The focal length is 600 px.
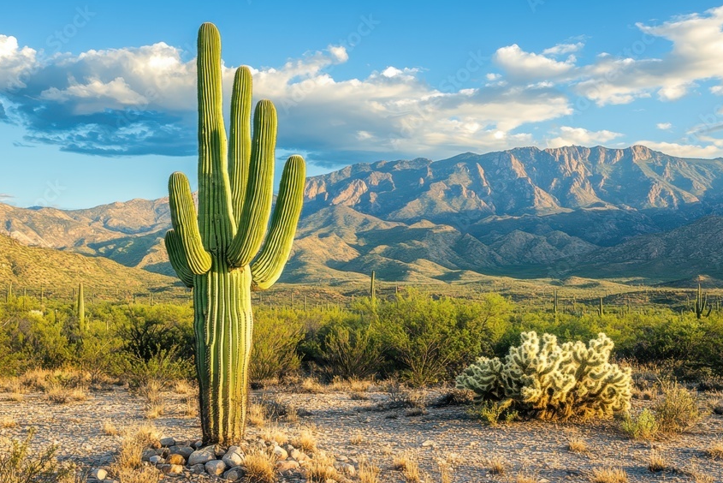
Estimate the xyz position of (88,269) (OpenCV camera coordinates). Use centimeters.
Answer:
(-3266, 333, 7272)

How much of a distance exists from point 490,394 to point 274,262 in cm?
461

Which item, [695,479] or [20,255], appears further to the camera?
[20,255]

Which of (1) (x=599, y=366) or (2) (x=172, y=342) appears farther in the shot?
(2) (x=172, y=342)

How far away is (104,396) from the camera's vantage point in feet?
41.3

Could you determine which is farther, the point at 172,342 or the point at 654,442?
the point at 172,342

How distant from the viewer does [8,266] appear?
56.9 m

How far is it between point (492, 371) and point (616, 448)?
2.46m

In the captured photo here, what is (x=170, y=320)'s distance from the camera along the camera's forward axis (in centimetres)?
1768

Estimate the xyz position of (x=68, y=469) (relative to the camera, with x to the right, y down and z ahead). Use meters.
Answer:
(-2.63, 2.05, 5.48)

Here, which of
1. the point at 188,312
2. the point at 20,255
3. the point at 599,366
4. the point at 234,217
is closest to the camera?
the point at 234,217

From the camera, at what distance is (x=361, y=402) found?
12059 mm

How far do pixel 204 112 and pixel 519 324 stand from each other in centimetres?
1257

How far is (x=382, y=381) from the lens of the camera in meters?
15.0

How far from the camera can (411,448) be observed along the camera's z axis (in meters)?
8.12

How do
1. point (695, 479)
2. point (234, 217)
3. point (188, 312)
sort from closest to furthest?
point (695, 479)
point (234, 217)
point (188, 312)

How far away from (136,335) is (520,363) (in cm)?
1030

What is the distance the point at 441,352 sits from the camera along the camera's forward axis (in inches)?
585

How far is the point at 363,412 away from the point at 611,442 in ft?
14.3

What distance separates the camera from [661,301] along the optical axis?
200ft

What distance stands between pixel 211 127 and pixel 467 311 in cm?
1007

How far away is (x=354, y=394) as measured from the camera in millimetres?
12900

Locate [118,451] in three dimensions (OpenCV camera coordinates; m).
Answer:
(-2.97, 2.57, 7.45)
